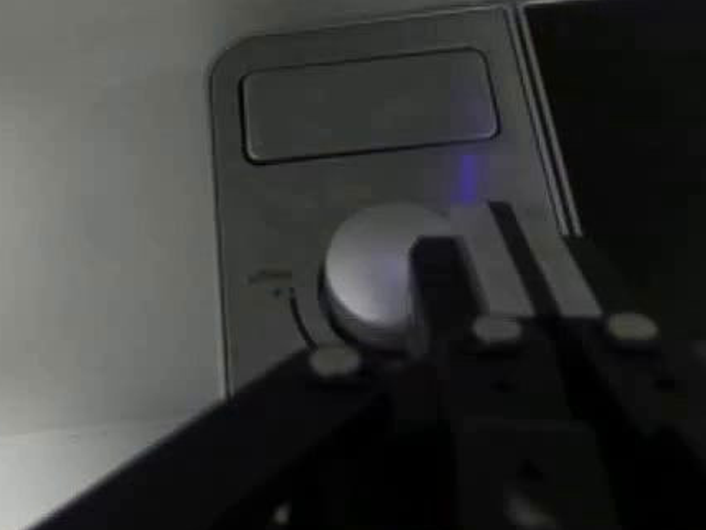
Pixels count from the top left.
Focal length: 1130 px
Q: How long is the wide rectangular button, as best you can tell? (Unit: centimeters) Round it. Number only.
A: 6
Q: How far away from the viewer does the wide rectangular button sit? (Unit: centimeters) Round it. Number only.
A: 27
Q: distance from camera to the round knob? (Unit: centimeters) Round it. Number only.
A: 23
